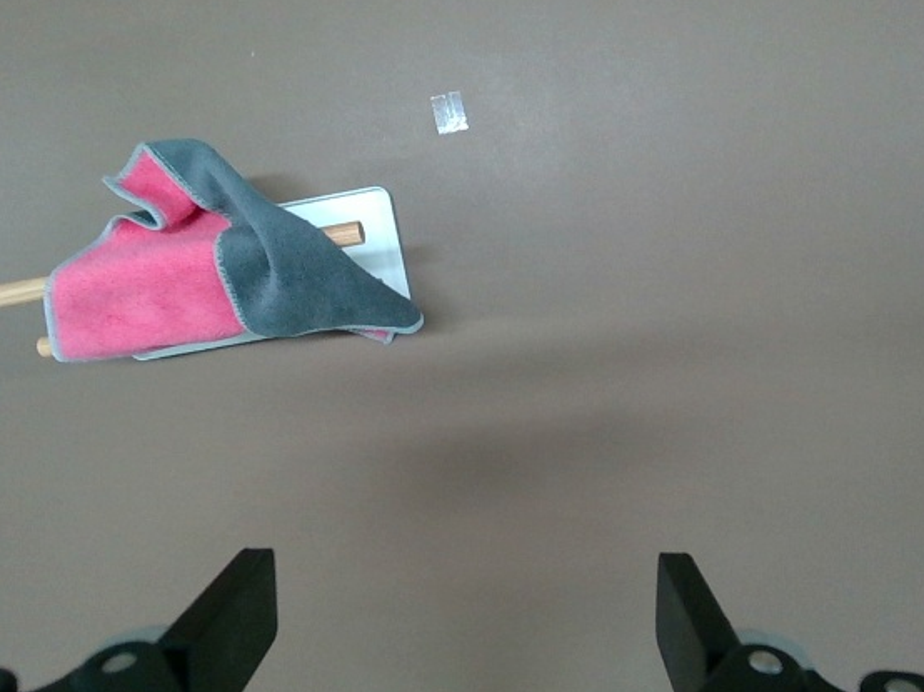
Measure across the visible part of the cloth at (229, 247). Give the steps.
Physical size ≈ 11.3 cm
Opposite edges: (224, 160), (235, 334)
Size in the image = sqrt((235 - 224)^2 + (334 - 160)^2) = 174 px
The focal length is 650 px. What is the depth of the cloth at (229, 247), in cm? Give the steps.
Depth = focal length * physical size / size in the image = 650 * 11.3 / 174 = 42.2 cm
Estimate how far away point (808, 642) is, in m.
0.591
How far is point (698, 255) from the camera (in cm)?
53.6
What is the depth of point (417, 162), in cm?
52.3
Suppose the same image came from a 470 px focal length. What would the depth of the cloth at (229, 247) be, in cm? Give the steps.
Depth = focal length * physical size / size in the image = 470 * 11.3 / 174 = 30.5 cm
